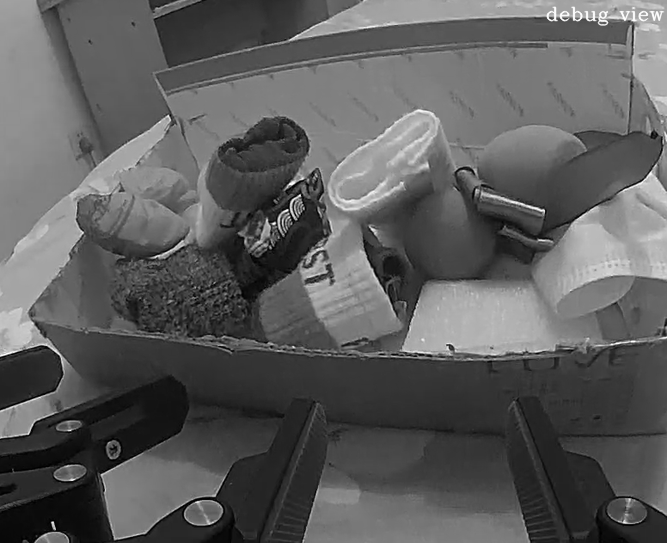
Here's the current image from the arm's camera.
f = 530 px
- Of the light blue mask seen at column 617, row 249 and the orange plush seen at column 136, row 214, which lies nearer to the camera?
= light blue mask
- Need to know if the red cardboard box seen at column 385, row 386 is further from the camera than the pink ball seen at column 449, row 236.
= No
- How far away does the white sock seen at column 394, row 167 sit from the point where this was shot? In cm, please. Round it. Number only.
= 19
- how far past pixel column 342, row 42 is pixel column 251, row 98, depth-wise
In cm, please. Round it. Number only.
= 4
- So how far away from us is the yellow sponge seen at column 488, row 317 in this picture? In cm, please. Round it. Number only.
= 18
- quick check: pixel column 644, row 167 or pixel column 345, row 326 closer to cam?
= pixel column 644, row 167
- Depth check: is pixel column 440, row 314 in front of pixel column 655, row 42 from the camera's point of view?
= Yes
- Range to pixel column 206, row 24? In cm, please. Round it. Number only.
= 188
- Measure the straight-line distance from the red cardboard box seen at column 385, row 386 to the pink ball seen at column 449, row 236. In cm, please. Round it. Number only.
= 7
